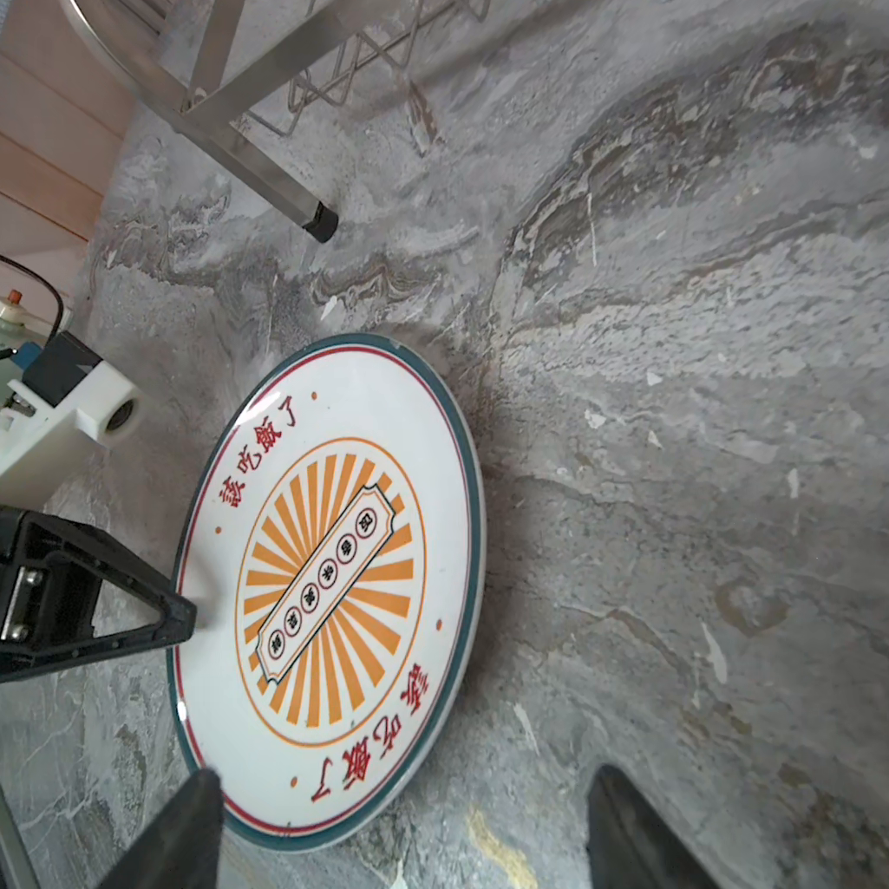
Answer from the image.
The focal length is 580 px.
The lateral move that lines the hand up with the white plate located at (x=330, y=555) is 2.6 cm left.
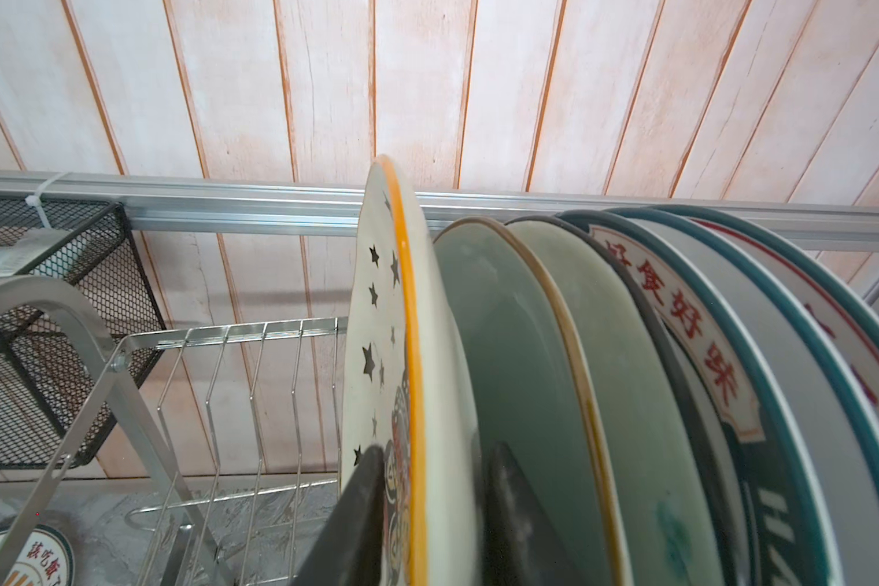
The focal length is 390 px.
The lateral move that lines the hand up with the dish rack located at (x=189, y=555) is 19.4 cm left.
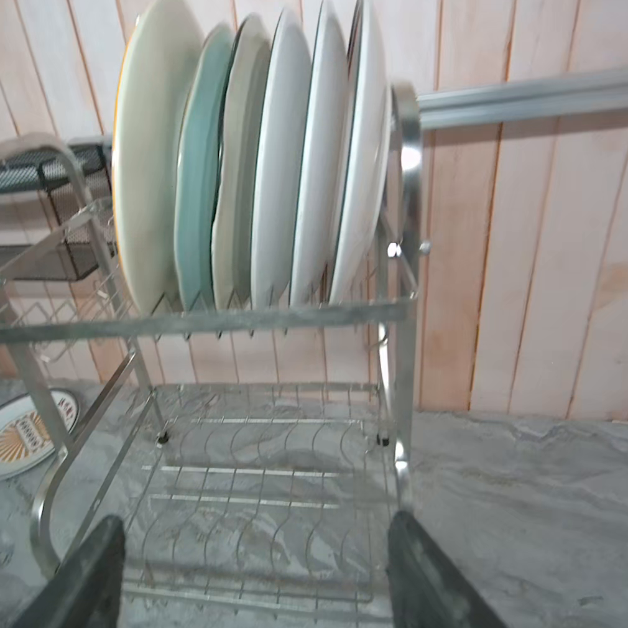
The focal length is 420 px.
The lateral move that lines the hand up with the white plate located at (x=165, y=39) is 4.6 cm left.
